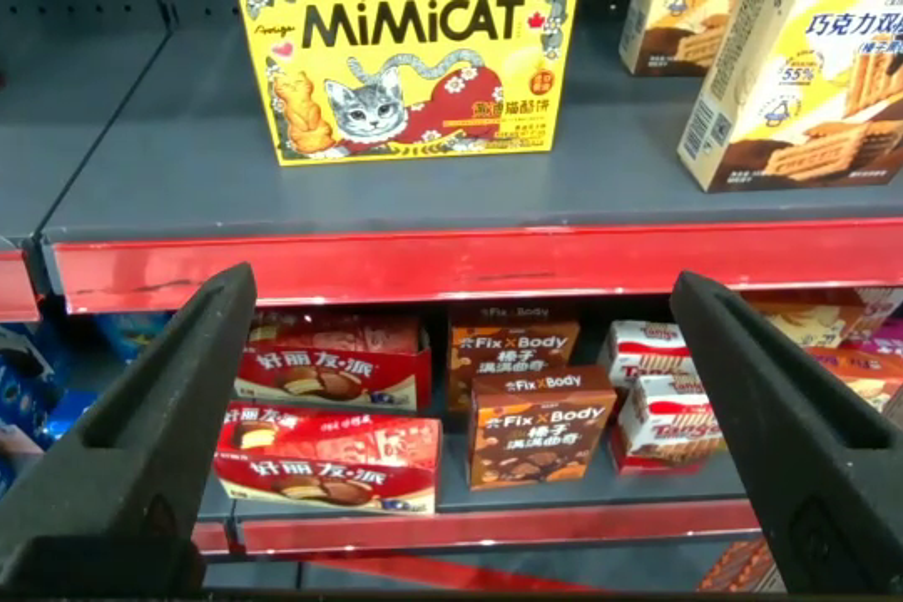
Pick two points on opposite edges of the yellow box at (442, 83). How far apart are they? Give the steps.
Actual span ≈ 18.6 cm
Endpoints: (256, 83), (562, 83)
Span in pixels = 562 − 256 = 306 px
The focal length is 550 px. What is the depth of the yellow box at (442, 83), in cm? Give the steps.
Distance from the camera = focal length × actual span / span in pixels = 550 × 18.6 / 306 = 33.4 cm
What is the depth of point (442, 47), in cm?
31.3
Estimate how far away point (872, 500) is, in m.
0.069
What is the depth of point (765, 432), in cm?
9.1
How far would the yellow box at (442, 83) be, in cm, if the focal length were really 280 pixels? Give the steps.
Distance from the camera = focal length × actual span / span in pixels = 280 × 18.6 / 306 = 17.0 cm
